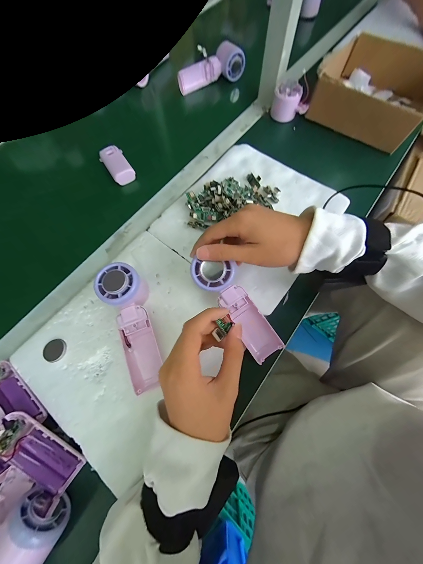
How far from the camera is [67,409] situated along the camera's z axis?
26.2 cm

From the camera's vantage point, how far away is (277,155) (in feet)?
1.684

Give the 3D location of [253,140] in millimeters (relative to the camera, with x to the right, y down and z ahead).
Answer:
(105, -350, 502)

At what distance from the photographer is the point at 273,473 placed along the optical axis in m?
0.271

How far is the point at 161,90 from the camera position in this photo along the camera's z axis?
0.683 meters

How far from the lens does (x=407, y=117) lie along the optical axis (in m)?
0.343

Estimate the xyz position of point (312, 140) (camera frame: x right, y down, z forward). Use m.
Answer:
(0.231, -0.323, 0.463)

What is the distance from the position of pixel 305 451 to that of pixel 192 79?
77.5 cm

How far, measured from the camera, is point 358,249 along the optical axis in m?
0.198

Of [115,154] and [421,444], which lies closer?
[421,444]

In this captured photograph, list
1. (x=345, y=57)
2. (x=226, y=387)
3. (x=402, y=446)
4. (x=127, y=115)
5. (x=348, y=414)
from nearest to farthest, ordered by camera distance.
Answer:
1. (x=226, y=387)
2. (x=402, y=446)
3. (x=348, y=414)
4. (x=345, y=57)
5. (x=127, y=115)

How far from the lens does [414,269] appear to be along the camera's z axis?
20.2 centimetres

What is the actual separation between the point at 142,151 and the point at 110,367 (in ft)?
2.715

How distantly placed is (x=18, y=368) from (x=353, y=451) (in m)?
0.453

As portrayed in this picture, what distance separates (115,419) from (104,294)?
158 millimetres

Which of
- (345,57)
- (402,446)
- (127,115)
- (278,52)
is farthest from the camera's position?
(127,115)

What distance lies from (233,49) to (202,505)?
77.8cm

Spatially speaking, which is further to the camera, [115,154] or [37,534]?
[115,154]

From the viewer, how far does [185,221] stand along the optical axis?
35.5 centimetres

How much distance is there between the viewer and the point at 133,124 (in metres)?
0.736

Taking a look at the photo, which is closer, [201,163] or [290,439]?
[290,439]

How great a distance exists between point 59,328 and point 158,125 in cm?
79.9

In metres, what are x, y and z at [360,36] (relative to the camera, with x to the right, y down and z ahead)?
(0.313, -0.514, 0.425)
